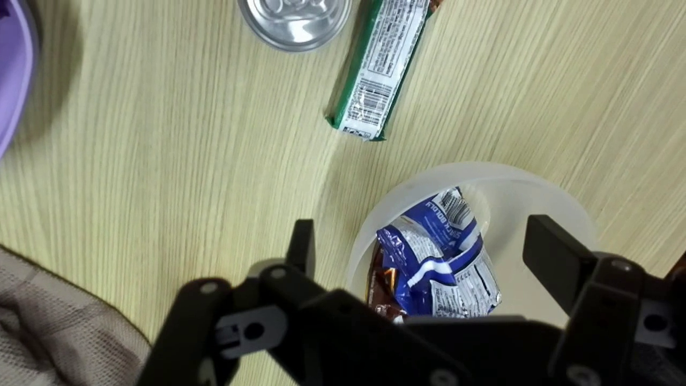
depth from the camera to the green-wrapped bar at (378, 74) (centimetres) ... 28.2
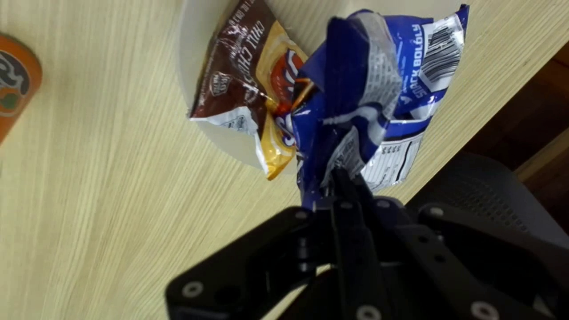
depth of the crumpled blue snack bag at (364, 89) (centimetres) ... 13.7
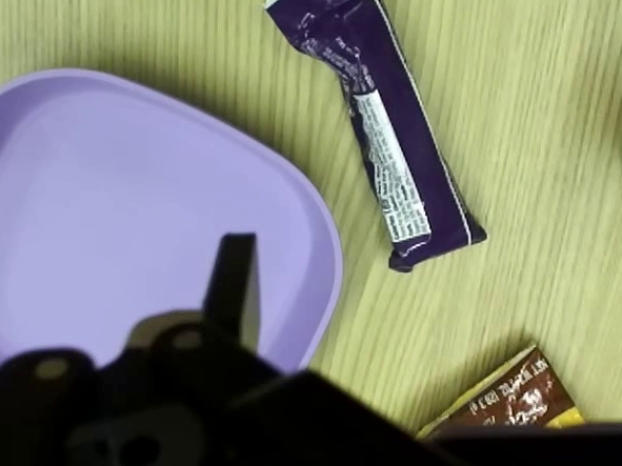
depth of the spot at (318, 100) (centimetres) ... 34.6
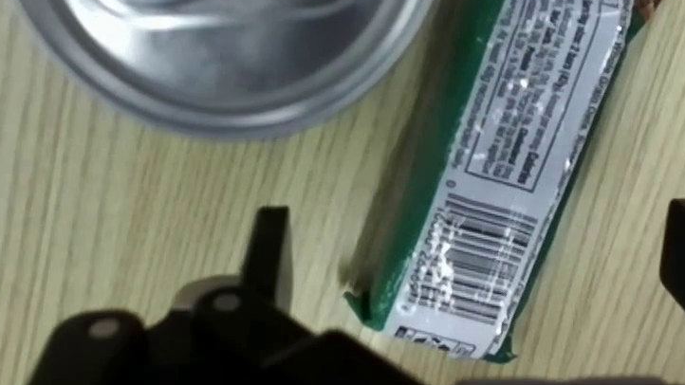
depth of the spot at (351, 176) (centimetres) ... 19.8
